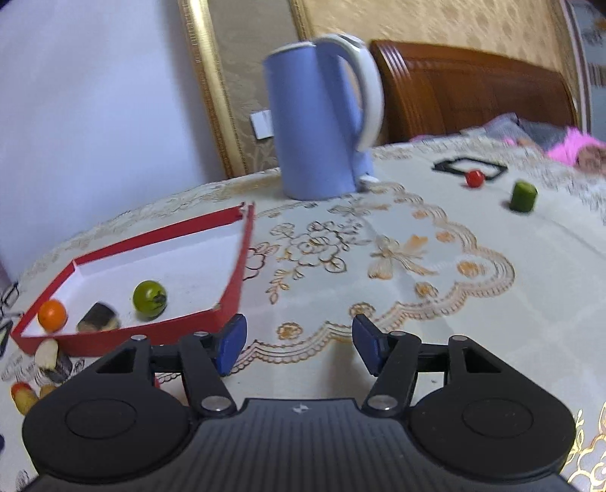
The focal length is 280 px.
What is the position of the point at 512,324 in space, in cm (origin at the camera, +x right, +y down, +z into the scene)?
(13.7, 4.7, 14.1)

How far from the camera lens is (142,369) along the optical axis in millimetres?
67

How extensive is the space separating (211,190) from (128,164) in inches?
19.75

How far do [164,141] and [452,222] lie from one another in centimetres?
92.5

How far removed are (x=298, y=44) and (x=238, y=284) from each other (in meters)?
0.32

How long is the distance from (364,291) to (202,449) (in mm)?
181

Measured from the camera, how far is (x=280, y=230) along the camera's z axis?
337 mm

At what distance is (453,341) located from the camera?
0.08 meters

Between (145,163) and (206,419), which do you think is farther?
(145,163)

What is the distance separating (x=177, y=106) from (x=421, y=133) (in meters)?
0.86

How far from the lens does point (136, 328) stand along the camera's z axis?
6.83 inches

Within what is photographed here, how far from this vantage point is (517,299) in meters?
0.16

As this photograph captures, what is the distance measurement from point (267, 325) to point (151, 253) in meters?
0.23

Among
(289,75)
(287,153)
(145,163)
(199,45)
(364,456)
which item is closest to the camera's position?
(364,456)

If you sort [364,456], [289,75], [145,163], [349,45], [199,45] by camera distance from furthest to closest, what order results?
[145,163]
[199,45]
[289,75]
[349,45]
[364,456]

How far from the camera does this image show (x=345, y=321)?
0.616ft

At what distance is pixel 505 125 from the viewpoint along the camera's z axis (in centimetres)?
90.3

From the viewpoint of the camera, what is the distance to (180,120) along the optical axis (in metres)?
0.84

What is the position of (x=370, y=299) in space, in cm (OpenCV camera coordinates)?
(5.1, 3.4, 20.0)

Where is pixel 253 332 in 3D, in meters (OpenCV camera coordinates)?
(-0.034, 0.058, 0.199)

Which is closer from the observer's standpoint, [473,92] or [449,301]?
[449,301]

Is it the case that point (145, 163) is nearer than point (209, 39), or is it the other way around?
point (209, 39)

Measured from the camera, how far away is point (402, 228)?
27.8 cm
